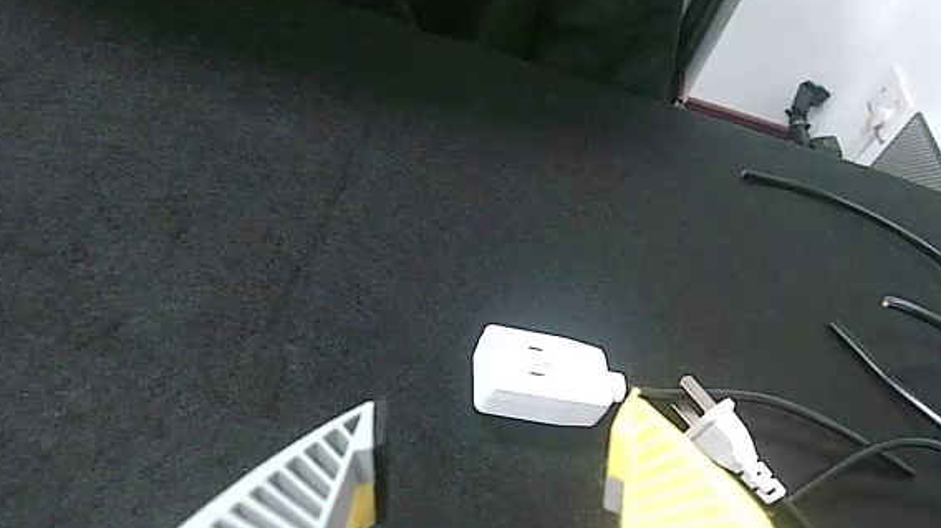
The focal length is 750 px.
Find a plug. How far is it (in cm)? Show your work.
Location: (535, 378)
Opposite edges: (540, 423), (556, 337)
Span in the image = sqrt((556 - 540)**2 + (423 - 337)**2) = 87 px
Actual span ~ 3.3 cm
Distance from the camera = focal length * actual span / span in the image = 750 * 3.3 / 87 = 28.4 cm
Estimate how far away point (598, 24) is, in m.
0.44
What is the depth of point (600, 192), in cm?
37.8
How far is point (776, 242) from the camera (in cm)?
38.1
